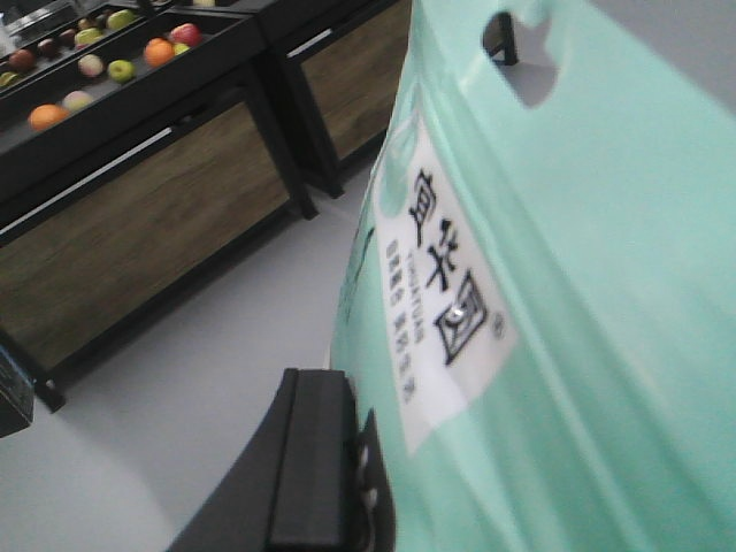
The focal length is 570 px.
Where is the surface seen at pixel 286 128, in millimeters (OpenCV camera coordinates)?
(-287, -453, 2019)

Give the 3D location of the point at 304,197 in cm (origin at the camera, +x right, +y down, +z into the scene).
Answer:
(-23.0, -21.1, 205.1)

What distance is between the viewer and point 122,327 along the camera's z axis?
1824mm

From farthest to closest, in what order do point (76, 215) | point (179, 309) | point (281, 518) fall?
point (179, 309)
point (76, 215)
point (281, 518)

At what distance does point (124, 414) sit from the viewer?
1653 millimetres

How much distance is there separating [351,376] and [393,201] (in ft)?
0.125

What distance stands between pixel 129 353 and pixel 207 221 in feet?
1.645

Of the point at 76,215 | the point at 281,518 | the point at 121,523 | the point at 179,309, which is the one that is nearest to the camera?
the point at 281,518

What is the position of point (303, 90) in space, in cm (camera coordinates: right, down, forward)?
(-21.5, -55.0, 189.1)

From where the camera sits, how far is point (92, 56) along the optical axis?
1979 mm

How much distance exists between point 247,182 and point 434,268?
1851mm

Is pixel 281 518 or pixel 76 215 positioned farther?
pixel 76 215

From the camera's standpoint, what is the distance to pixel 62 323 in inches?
67.05

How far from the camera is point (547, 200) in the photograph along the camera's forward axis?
0.086 m

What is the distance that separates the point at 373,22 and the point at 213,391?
52.12 inches

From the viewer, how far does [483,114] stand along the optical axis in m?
0.103

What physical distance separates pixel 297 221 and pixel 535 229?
206.7 cm

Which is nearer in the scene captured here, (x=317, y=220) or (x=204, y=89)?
(x=204, y=89)

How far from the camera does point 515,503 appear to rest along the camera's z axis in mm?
77

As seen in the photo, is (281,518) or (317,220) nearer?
(281,518)

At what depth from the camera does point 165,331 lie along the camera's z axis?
187.9cm

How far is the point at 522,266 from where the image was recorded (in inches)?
3.42
